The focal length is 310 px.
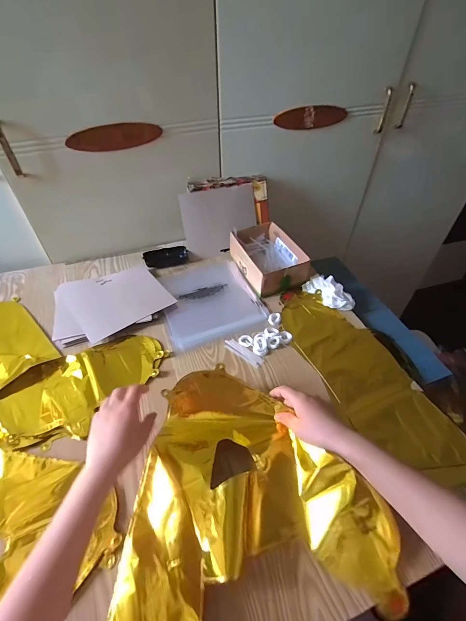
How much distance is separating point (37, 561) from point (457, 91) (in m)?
1.627

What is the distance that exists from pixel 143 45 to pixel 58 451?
76.8cm

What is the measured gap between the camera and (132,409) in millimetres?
406

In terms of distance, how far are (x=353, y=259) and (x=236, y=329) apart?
2.975ft

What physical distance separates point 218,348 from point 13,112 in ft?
1.987

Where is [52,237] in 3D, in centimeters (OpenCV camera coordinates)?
(-43.5, -17.7, 74.4)

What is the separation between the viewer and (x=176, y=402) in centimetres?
51.6

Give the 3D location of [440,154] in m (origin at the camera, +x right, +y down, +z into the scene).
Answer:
(0.799, -0.602, 1.188)

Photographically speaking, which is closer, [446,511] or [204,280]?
[446,511]

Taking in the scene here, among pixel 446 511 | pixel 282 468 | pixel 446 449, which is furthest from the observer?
pixel 446 449

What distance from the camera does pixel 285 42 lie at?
0.835 metres

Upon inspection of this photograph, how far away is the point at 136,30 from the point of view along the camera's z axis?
0.600 metres

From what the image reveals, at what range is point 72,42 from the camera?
58.4 cm

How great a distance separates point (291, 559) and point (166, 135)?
79.8 cm

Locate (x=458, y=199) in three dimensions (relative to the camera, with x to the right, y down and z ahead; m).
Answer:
(0.877, -0.430, 1.198)

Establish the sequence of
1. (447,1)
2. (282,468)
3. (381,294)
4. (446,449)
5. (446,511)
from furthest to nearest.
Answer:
(381,294)
(447,1)
(446,449)
(282,468)
(446,511)

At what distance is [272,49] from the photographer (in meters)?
0.856

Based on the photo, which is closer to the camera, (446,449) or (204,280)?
(446,449)

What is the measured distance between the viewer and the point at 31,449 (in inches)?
18.81

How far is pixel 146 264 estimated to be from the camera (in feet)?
2.542

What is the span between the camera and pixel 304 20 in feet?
2.607

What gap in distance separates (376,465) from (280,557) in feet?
0.546

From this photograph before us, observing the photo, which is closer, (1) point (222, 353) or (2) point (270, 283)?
(1) point (222, 353)
